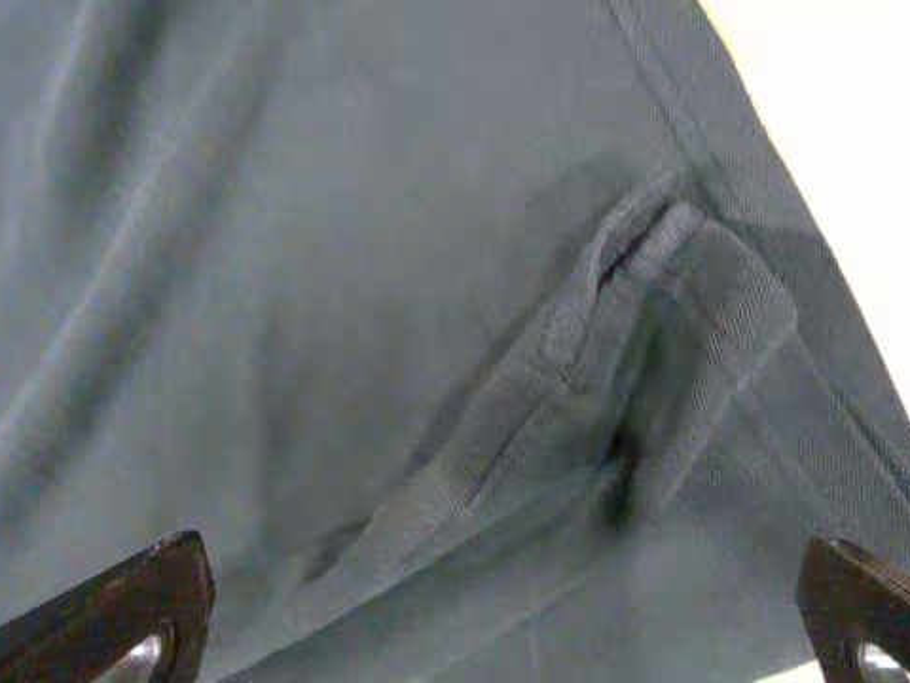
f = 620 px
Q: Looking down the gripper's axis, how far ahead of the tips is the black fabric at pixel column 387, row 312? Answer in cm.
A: 8.2 cm
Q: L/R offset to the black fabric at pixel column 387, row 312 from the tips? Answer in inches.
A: 1.4 in to the left
